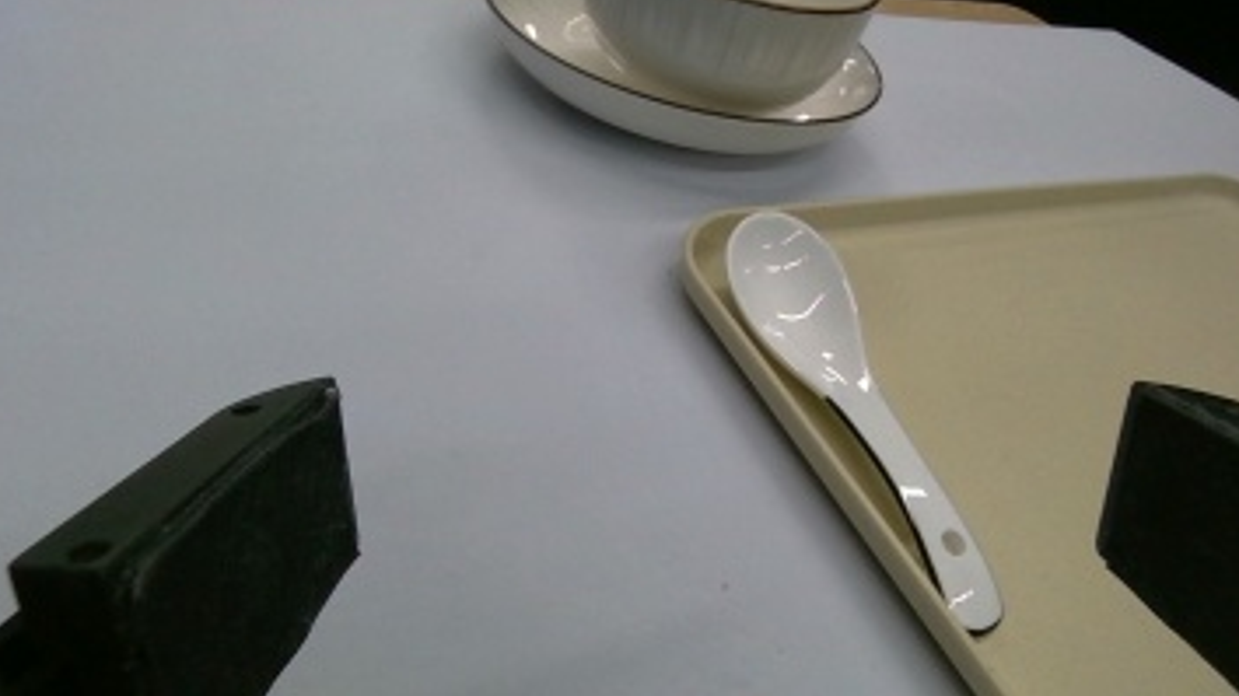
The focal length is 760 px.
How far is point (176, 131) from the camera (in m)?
0.252
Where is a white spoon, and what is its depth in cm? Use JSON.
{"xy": [789, 281], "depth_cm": 23.5}
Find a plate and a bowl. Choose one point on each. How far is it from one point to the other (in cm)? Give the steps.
Plate: at (831, 110), depth ~ 31.9 cm
Bowl: at (743, 36), depth ~ 25.8 cm
Difference across the image ~ 4.5 cm
Depth difference = 31.9 - 25.8 = 6.1 cm
Total distance = sqrt(difference across the image**2 + depth difference**2) = sqrt(4.5**2 + 6.1**2) = 7.6 cm
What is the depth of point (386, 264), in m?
0.228
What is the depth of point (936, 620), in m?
0.171
